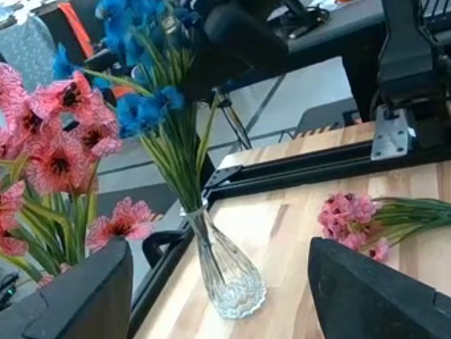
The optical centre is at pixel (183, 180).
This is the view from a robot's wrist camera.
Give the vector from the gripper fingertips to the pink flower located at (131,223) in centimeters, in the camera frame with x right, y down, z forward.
(-3.6, 0.2, 10.0)
